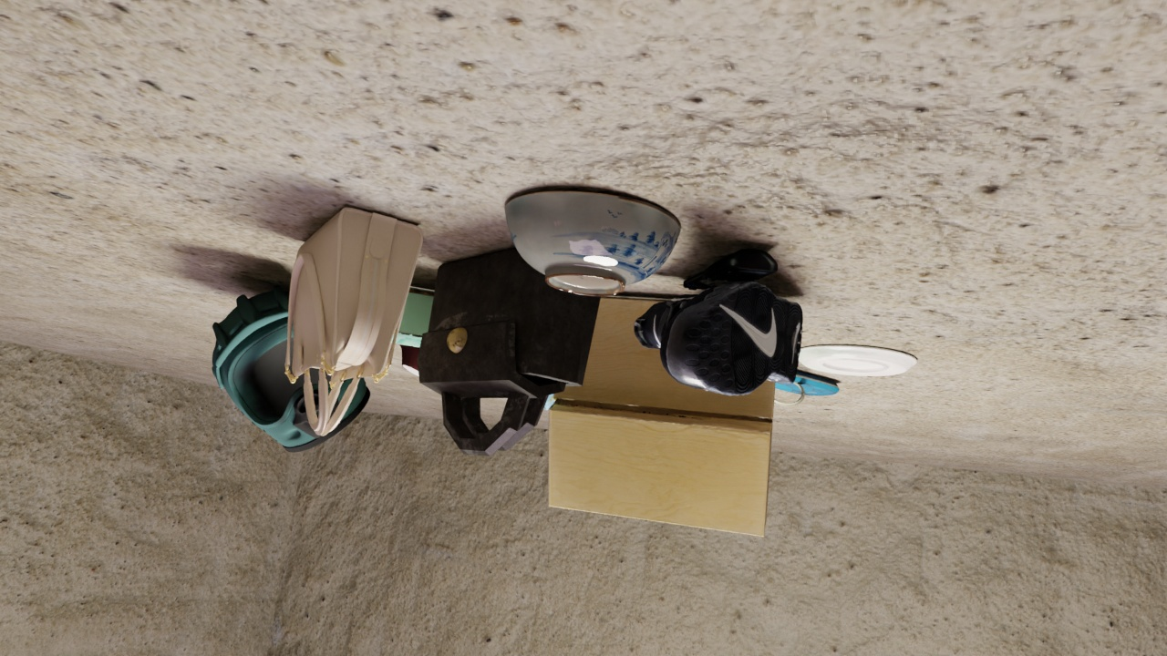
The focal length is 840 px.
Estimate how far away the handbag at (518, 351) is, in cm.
82.6
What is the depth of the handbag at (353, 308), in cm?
80.2
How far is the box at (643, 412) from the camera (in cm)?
93.5
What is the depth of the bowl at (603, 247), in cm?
68.8
